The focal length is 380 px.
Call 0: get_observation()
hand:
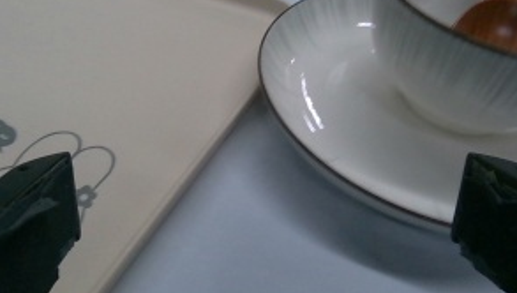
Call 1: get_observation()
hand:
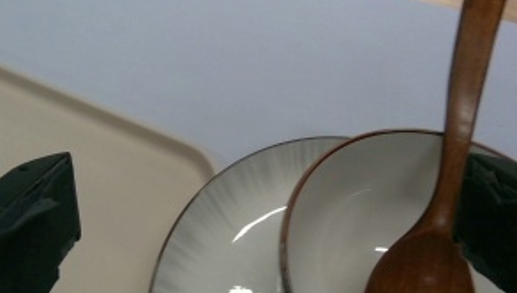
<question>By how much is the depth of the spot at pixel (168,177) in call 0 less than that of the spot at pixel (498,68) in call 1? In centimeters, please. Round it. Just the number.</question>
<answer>12</answer>
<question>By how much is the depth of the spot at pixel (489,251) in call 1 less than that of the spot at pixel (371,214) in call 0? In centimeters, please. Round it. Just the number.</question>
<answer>10</answer>
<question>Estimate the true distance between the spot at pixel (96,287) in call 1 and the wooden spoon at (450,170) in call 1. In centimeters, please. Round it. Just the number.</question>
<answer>17</answer>
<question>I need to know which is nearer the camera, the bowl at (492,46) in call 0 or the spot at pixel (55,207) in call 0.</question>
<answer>spot at pixel (55,207) in call 0</answer>
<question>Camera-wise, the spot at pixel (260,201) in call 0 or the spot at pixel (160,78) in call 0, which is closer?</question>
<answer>spot at pixel (260,201) in call 0</answer>
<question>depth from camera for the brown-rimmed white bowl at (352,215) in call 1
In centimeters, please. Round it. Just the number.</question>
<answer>18</answer>
